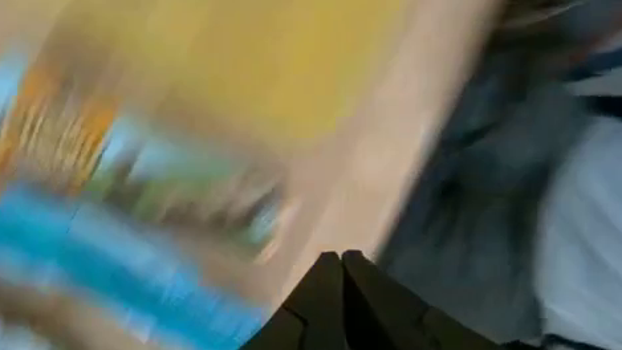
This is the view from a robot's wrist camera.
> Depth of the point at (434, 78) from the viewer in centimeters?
It's roughly 25.3 centimetres from the lens.
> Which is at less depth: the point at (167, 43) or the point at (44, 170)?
It's the point at (44, 170).
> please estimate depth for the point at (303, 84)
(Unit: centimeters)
Close to 21.3 centimetres.
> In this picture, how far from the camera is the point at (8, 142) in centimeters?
Maybe 14.7 centimetres.
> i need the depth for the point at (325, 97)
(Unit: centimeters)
Its depth is about 22.0 centimetres.
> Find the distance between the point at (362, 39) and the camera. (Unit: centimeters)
The point at (362, 39) sits about 22.7 centimetres away.
